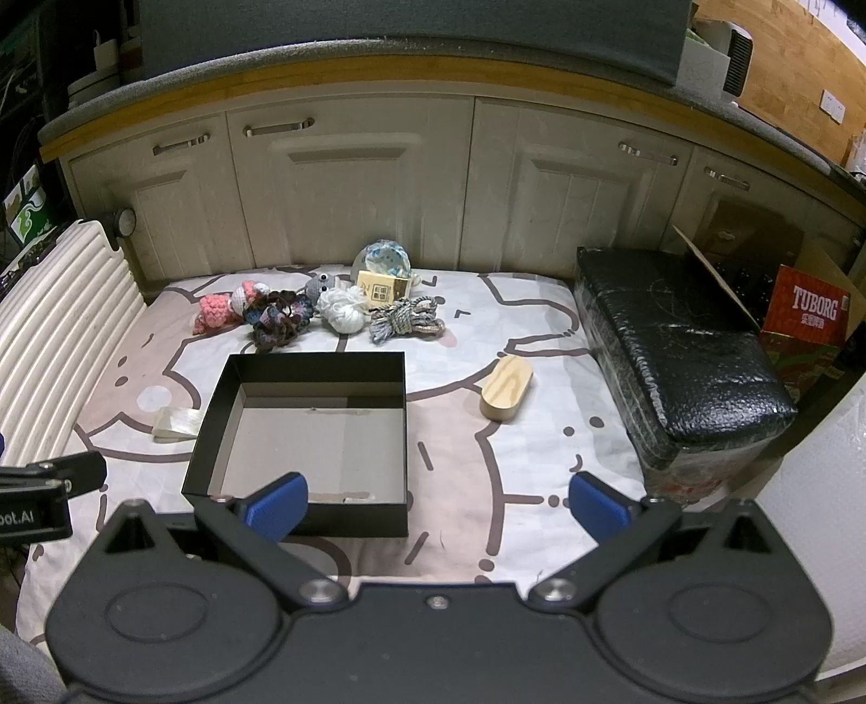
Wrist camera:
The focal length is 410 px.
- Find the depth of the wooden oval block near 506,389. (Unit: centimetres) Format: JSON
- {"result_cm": 45.1}
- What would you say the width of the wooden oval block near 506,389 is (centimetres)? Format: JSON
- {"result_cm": 4.9}
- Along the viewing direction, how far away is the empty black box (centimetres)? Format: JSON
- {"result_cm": 41.0}
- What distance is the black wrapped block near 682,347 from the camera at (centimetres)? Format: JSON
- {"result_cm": 43.9}
